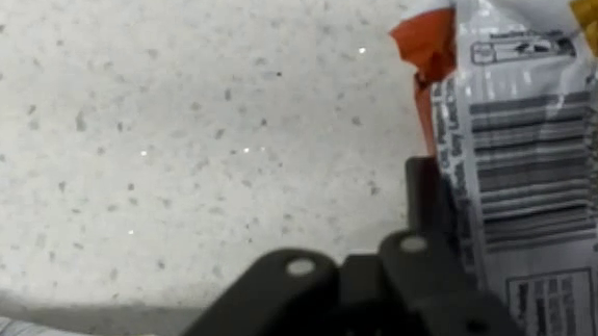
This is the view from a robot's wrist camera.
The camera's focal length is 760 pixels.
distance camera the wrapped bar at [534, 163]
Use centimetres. 14.8
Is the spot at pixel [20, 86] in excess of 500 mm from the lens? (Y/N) N.
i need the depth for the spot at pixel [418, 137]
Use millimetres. 201
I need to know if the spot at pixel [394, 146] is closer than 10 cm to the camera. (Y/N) N.
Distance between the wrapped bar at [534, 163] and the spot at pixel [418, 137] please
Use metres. 0.056
